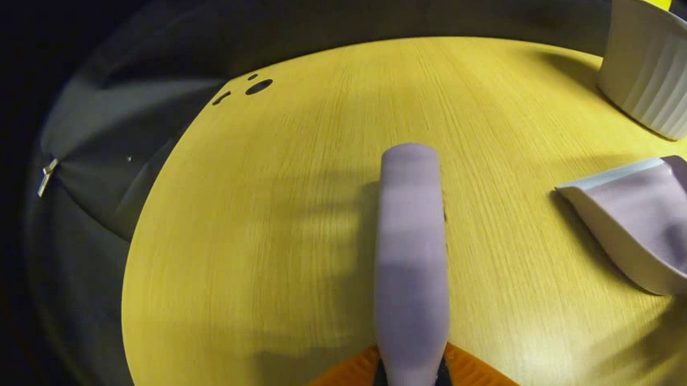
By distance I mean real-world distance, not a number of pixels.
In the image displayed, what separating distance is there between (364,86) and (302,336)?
0.326 m

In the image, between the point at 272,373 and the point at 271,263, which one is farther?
the point at 271,263

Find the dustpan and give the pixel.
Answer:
[656, 224]

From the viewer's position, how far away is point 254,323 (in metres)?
0.163

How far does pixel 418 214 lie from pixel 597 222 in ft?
0.465

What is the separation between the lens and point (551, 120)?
208 millimetres

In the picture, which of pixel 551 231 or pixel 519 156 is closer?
pixel 551 231

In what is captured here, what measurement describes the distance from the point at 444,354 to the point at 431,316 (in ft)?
0.127

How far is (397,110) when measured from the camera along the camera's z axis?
26.9 centimetres

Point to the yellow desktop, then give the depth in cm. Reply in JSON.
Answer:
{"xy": [259, 240], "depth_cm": 20.9}

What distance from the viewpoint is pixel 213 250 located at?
21.9 cm

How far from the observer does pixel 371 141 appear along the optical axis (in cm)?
24.5

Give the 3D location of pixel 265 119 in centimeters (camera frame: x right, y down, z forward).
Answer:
(-11.3, -11.6, 34.0)

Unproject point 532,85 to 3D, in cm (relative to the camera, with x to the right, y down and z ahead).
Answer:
(23.6, -18.2, 25.6)

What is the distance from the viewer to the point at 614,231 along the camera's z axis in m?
0.101

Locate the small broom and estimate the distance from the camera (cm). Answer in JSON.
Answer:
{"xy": [411, 256], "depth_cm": 10.5}

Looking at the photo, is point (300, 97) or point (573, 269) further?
point (300, 97)

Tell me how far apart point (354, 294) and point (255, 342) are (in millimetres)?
88

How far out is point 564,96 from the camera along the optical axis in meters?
0.230

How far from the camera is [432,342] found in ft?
0.271
